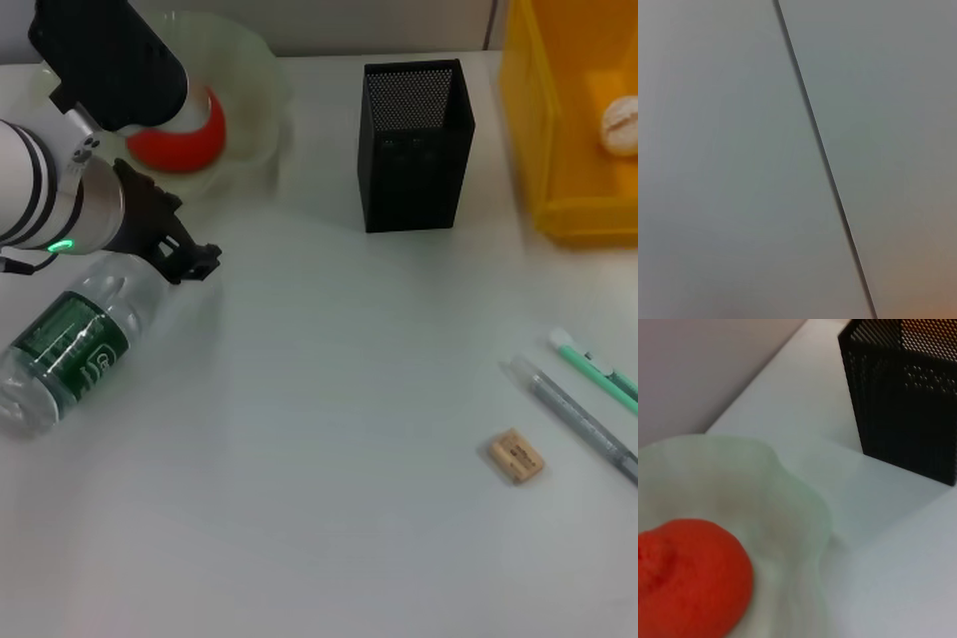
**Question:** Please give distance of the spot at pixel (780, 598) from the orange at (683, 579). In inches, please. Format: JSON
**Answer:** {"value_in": 2.7}

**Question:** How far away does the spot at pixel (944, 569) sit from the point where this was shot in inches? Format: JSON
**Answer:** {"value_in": 10.1}

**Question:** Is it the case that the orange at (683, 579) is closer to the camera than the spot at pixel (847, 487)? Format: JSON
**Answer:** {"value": true}

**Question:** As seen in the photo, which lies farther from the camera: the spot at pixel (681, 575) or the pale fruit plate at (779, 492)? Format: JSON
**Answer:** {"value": "pale fruit plate at (779, 492)"}

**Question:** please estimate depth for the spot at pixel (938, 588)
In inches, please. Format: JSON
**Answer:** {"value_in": 9.9}

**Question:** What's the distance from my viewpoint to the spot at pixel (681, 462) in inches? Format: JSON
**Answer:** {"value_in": 11.8}

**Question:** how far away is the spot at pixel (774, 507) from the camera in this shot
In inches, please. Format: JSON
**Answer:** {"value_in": 10.9}

